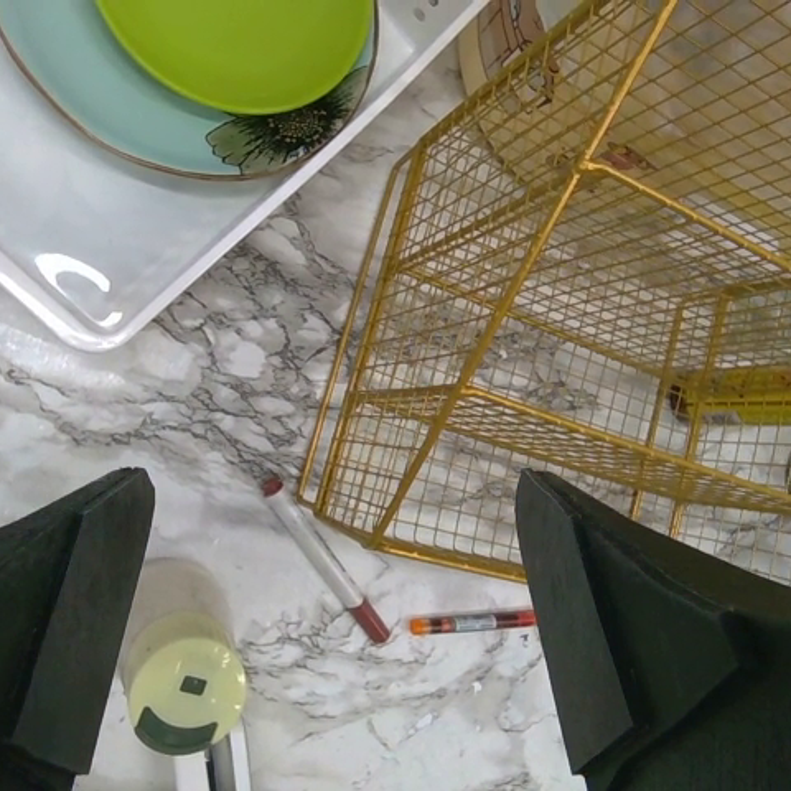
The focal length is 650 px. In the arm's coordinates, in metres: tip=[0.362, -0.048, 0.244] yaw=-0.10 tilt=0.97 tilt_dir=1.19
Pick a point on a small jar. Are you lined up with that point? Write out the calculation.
Small jar: at (185, 684)
Going straight down, the gripper lands at: (195, 452)
Offset right in the picture ≈ -0.017 m
Offset up in the picture ≈ -0.088 m
Picture right, in the arm's axes = (cos(yaw), sin(yaw)) = (cos(-0.10), sin(-0.10)) = (0.995, -0.100)
Picture up, in the arm's axes = (-sin(yaw), cos(yaw)) = (0.100, 0.995)
Move = offset right × picture right + offset up × picture up = -0.017 × (0.995, -0.100) + (-0.088) × (0.100, 0.995) = (-0.026, -0.086) m
Target = tip + move = (0.362, -0.048) + (-0.026, -0.086) = (0.336, -0.134) m
Distance to move = √((-0.026)² + (-0.086)²) = 0.090 m
Lined up (within 0.02 m)? 0.090 ≥ 0.02, so no
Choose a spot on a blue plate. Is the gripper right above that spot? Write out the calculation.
Blue plate: at (76, 83)
Going straight down, the gripper lands at: (195, 452)
Offset right in the picture ≈ -0.065 m
Offset up in the picture ≈ 0.185 m
Picture right, in the arm's axes = (cos(yaw), sin(yaw)) = (cos(-0.10), sin(-0.10)) = (0.995, -0.100)
Picture up, in the arm's axes = (-sin(yaw), cos(yaw)) = (0.100, 0.995)
Move = offset right × picture right + offset up × picture up = -0.065 × (0.995, -0.100) + 0.185 × (0.100, 0.995) = (-0.046, 0.191) m
Target = tip + move = (0.362, -0.048) + (-0.046, 0.191) = (0.316, 0.143) m
Distance to move = √((-0.046)² + 0.191²) = 0.196 m
Lined up (within 0.02 m)? 0.196 ≥ 0.02, so no
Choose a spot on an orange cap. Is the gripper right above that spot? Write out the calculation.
Orange cap: at (422, 625)
Going straight down, the gripper lands at: (195, 452)
Offset right in the picture ≈ 0.141 m
Offset up in the picture ≈ -0.110 m
Picture right, in the arm's axes = (cos(yaw), sin(yaw)) = (cos(-0.10), sin(-0.10)) = (0.995, -0.100)
Picture up, in the arm's axes = (-sin(yaw), cos(yaw)) = (0.100, 0.995)
Move = offset right × picture right + offset up × picture up = 0.141 × (0.995, -0.100) + (-0.110) × (0.100, 0.995) = (0.129, -0.124) m
Target = tip + move = (0.362, -0.048) + (0.129, -0.124) = (0.491, -0.172) m
Distance to move = √(0.129² + (-0.124)²) = 0.179 m
Lined up (within 0.02 m)? 0.179 ≥ 0.02, so no
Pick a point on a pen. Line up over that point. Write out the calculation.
Pen: at (320, 557)
Going straight down, the gripper lands at: (195, 452)
Offset right in the picture ≈ 0.072 m
Offset up in the picture ≈ -0.062 m
Picture right, in the arm's axes = (cos(yaw), sin(yaw)) = (cos(-0.10), sin(-0.10)) = (0.995, -0.100)
Picture up, in the arm's axes = (-sin(yaw), cos(yaw)) = (0.100, 0.995)
Move = offset right × picture right + offset up × picture up = 0.072 × (0.995, -0.100) + (-0.062) × (0.100, 0.995) = (0.065, -0.069) m
Target = tip + move = (0.362, -0.048) + (0.065, -0.069) = (0.427, -0.117) m
Distance to move = √(0.065² + (-0.069)²) = 0.095 m
Lined up already (within 0.02 m)? 0.095 ≥ 0.02, so no
